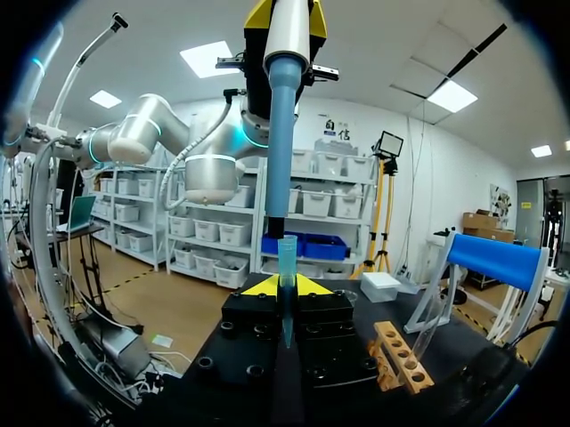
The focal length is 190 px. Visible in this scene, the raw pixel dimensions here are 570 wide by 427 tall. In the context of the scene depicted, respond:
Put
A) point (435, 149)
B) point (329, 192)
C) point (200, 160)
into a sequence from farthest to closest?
point (435, 149) > point (329, 192) > point (200, 160)

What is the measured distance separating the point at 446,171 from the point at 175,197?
164.13 inches

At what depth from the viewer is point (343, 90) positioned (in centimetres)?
208.5

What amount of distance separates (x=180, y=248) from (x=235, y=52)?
8.508 feet

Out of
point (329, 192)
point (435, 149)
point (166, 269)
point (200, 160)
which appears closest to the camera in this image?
point (200, 160)

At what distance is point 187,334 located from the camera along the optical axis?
1.04 meters

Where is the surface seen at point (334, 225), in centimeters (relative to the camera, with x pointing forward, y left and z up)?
(236.7, -58.4, -22.6)

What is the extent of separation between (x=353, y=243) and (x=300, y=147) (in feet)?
4.72

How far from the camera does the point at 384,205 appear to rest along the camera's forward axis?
90.64 inches

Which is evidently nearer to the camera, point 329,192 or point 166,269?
point 329,192

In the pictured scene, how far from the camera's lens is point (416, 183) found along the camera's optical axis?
229.6 cm

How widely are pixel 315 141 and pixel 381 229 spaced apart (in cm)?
146.4

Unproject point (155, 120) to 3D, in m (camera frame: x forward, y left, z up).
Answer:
(0.353, 0.342, 0.224)

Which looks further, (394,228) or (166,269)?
(394,228)

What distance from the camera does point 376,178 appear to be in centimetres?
177.1

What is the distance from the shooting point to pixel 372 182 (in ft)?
5.83

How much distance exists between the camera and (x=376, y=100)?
2132 millimetres

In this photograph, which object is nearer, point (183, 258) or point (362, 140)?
point (183, 258)

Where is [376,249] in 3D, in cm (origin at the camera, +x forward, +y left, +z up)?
(228.7, -116.9, -55.8)

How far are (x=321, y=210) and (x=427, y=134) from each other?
7.718ft

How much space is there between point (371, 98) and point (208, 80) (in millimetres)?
2283

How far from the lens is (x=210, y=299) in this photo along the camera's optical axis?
5.436ft

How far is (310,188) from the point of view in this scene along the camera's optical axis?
2.27m
